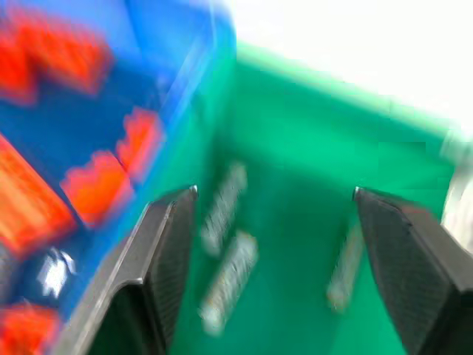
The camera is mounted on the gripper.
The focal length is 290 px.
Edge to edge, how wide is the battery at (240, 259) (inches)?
From the image, the width of the battery at (240, 259) is estimated at 0.7in.
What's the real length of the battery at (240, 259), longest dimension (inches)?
Along its longest axis, the battery at (240, 259) measures 2.3in.
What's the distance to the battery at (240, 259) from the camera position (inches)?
The depth of the battery at (240, 259) is 6.9in.
